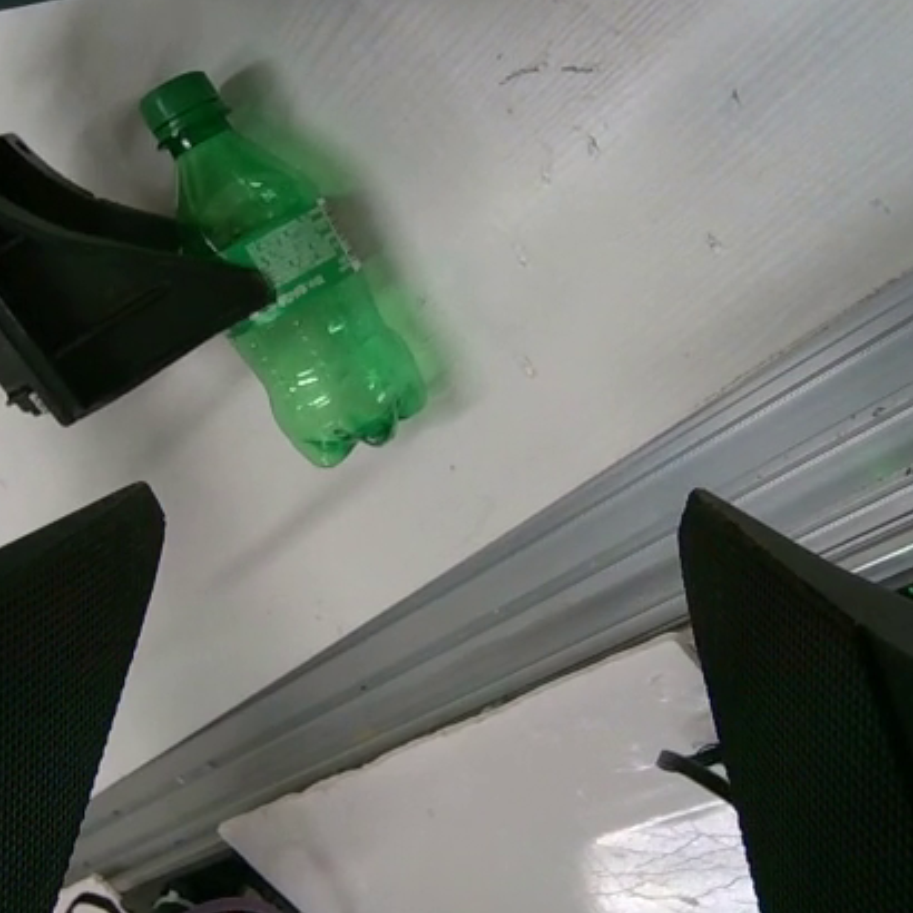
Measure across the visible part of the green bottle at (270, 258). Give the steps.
Actual size ≈ 16.4 cm
Endpoints: (171, 81), (376, 444)
Apparent size = √((376 - 171)² + (444 - 81)²) = 417 px
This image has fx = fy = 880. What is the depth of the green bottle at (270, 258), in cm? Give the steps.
Depth = focal length × actual size / apparent size = 880 × 16.4 / 417 = 34.6 cm
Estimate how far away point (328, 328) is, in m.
0.35
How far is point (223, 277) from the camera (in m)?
0.32
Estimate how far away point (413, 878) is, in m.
0.57
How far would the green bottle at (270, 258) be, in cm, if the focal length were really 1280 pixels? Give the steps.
Depth = focal length × actual size / apparent size = 1280 × 16.4 / 417 = 50.3 cm
